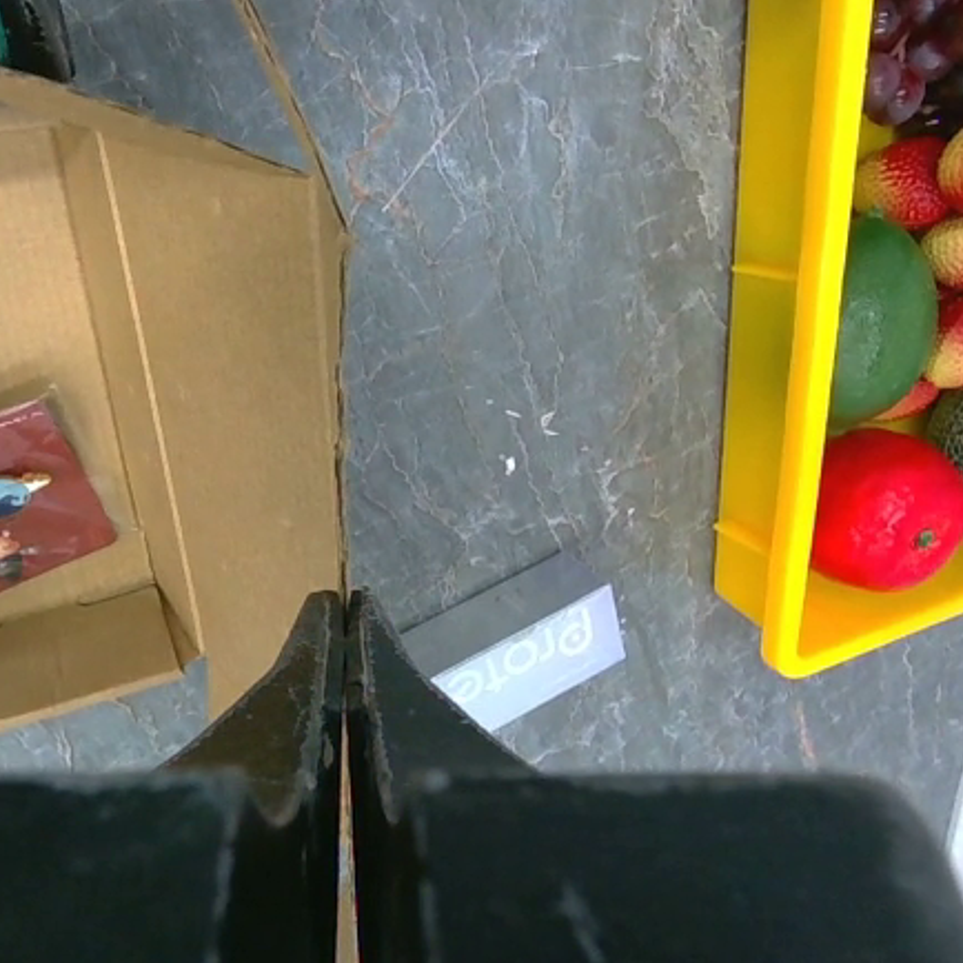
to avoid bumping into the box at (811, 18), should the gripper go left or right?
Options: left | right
left

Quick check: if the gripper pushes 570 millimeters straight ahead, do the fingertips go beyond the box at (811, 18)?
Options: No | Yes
Yes

